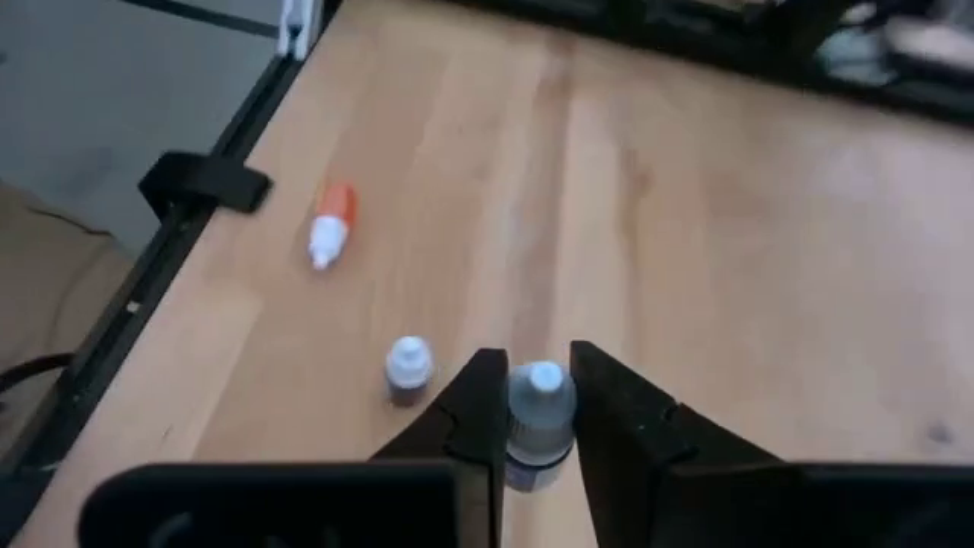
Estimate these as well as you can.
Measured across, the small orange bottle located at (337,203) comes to 1.8 cm.
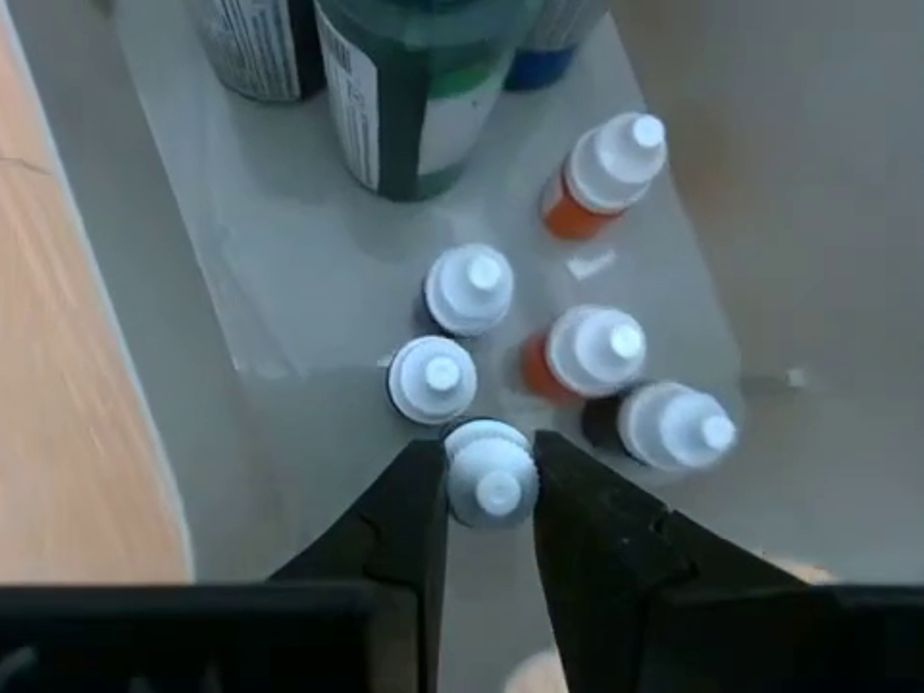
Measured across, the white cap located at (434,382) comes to 1.8 cm.
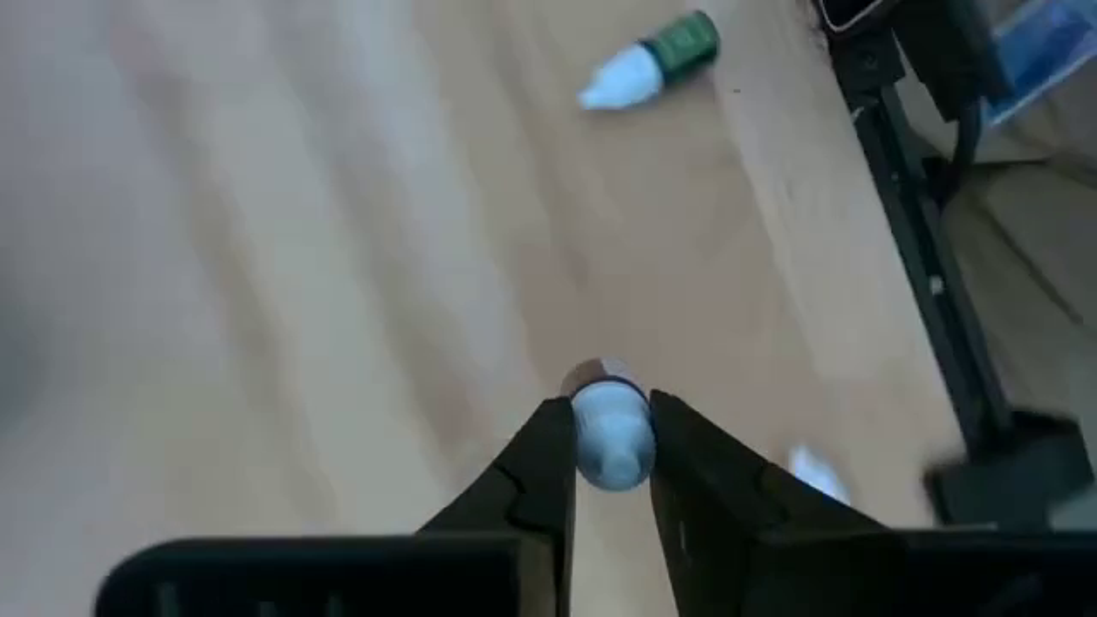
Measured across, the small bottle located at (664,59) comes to 1.7 cm.
